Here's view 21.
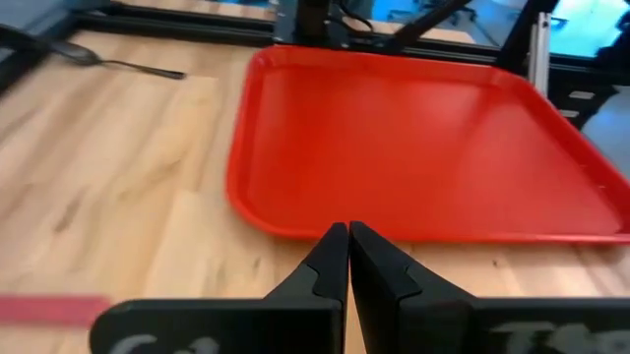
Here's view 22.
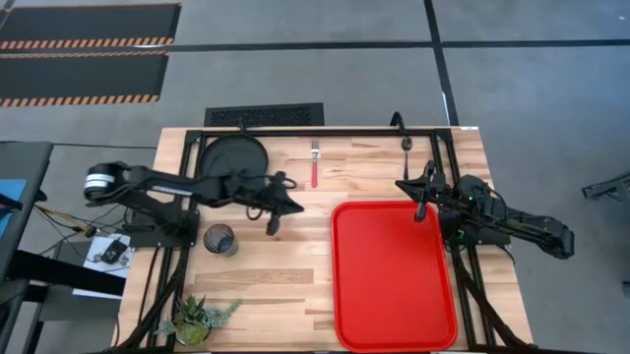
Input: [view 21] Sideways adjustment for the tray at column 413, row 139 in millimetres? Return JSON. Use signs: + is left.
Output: {"left_mm": -111}
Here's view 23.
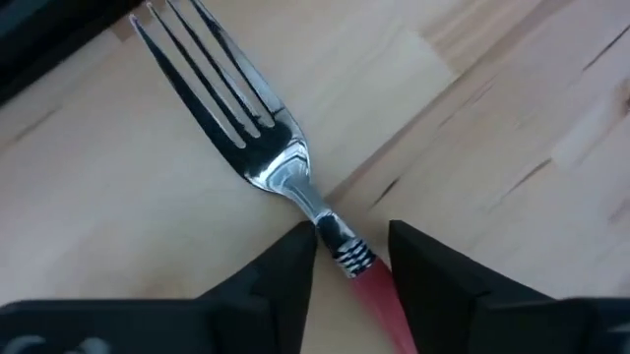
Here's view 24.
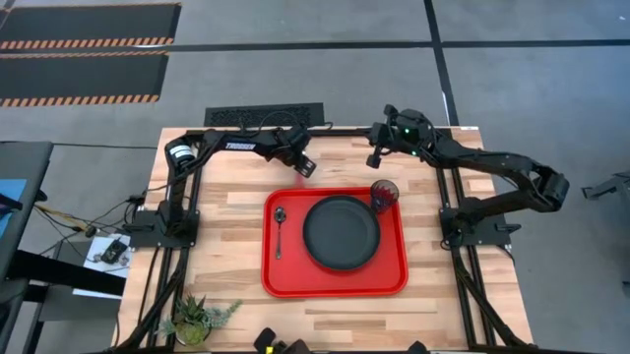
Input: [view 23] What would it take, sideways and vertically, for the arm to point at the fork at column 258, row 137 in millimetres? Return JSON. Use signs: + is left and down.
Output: {"left_mm": 29, "down_mm": -34}
